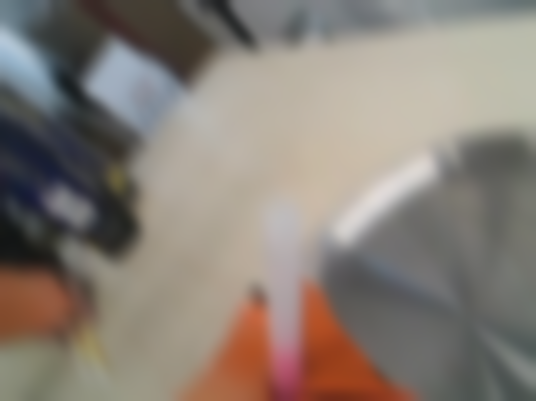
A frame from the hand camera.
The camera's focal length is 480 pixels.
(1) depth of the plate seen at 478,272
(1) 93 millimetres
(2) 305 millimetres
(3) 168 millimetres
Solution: (2)
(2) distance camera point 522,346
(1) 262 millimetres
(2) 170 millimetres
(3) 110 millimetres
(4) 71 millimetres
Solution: (1)
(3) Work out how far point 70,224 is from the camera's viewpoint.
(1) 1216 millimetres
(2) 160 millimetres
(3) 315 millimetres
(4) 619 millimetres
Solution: (4)
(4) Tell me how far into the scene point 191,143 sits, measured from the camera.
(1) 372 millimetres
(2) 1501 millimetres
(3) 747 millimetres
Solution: (3)
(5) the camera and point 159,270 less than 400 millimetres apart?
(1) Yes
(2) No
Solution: (2)
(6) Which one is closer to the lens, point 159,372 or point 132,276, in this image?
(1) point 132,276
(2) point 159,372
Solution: (2)
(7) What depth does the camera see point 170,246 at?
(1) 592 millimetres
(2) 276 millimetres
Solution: (1)
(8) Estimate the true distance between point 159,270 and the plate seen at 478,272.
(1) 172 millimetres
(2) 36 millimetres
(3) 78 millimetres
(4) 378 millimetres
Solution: (4)
